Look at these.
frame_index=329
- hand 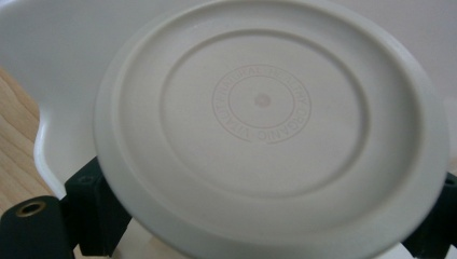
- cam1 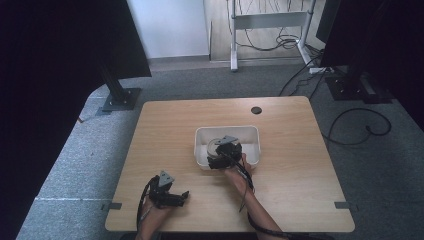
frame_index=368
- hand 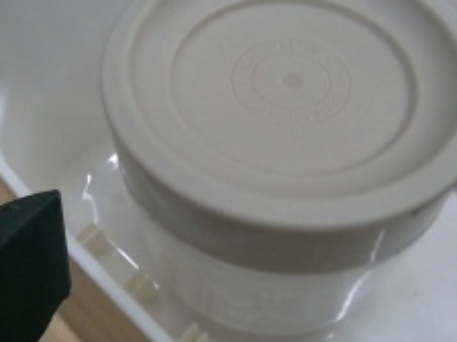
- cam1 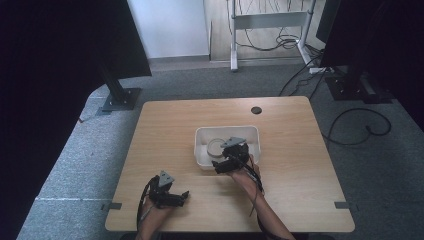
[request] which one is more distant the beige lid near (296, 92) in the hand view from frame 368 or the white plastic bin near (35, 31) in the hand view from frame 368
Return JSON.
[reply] {"result": "white plastic bin"}
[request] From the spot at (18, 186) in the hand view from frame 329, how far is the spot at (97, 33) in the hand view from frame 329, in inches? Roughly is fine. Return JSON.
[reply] {"result_in": 4}
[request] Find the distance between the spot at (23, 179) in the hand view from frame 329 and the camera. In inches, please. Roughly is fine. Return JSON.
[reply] {"result_in": 5}
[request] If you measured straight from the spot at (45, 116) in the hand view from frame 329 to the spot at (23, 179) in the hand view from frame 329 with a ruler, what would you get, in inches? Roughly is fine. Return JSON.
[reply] {"result_in": 3}
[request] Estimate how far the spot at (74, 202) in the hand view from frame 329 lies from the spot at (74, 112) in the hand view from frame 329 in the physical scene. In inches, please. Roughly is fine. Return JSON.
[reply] {"result_in": 2}
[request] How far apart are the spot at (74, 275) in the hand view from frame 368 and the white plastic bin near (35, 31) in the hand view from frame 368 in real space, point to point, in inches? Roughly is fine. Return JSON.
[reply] {"result_in": 3}
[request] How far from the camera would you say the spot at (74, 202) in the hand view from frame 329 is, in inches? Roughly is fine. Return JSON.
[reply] {"result_in": 3}
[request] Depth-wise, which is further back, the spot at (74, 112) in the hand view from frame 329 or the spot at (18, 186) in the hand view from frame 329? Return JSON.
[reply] {"result": "spot at (18, 186) in the hand view from frame 329"}
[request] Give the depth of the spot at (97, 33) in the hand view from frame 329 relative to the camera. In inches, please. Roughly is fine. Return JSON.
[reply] {"result_in": 4}
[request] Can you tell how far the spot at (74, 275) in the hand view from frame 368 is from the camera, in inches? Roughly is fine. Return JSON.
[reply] {"result_in": 6}
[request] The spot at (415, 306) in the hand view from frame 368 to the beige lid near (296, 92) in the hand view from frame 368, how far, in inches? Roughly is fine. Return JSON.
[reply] {"result_in": 4}
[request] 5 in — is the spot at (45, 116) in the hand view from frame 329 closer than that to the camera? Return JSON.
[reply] {"result": true}
